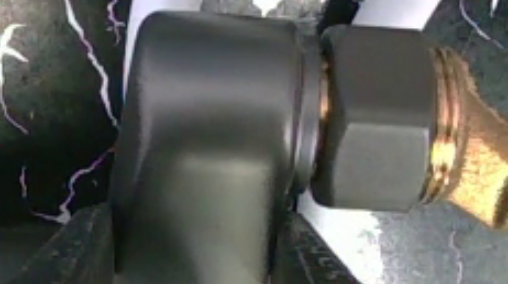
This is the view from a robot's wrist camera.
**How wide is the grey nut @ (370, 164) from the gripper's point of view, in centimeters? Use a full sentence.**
The grey nut @ (370, 164) has a width of 1.5 centimetres.

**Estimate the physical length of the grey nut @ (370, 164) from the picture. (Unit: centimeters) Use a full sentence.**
The length of the grey nut @ (370, 164) is about 2.7 centimetres.

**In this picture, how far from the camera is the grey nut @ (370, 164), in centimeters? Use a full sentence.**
The depth of the grey nut @ (370, 164) is 12.5 centimetres.

